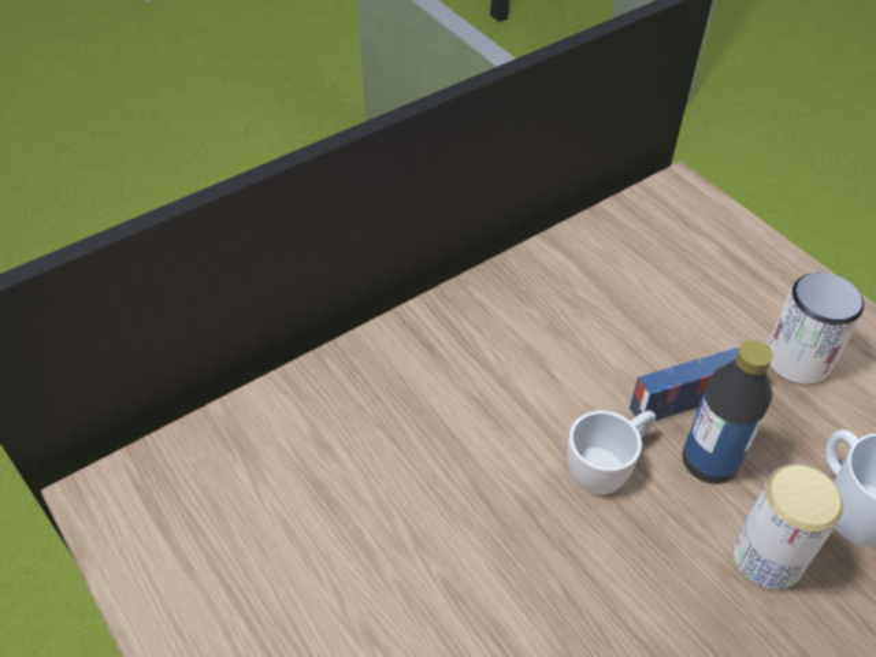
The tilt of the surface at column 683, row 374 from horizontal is 1°.
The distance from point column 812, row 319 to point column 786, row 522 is 10.2 inches.
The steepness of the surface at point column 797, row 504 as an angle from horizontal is 0°.
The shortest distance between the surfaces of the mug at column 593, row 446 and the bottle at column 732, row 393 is 1.4 inches.
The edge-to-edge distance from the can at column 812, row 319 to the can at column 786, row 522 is 7.6 inches.
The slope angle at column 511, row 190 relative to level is 90°.
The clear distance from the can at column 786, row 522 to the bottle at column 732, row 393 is 2.2 inches.
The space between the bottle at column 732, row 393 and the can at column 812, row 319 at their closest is 4.6 inches.
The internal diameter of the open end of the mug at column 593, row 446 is 2.5 inches.
